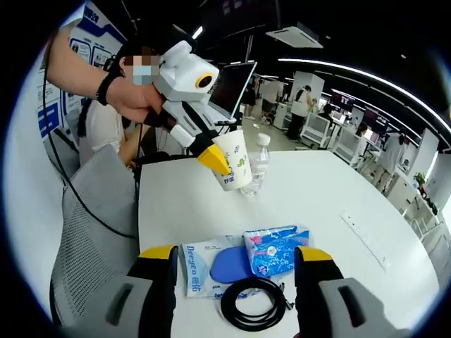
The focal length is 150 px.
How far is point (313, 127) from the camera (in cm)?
240.5
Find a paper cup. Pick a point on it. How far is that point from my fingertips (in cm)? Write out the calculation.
Where the fingertips would meet: pixel (244, 237), depth ≈ 12.8 cm
Paper cup: pixel (230, 142), depth ≈ 20.3 cm
Forward = object depth - fingertip depth = 20.3 - 12.8 = 7.5 cm
Right of the fingertips ≈ -1.3 cm
Down from the fingertips ≈ -10.4 cm
Straight-line distance = √(forward² + right² + down²) = √(7.5² + (-1.3)² + (-10.4)²) = 12.9 cm
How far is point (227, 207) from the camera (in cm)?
38.2
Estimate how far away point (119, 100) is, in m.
0.163
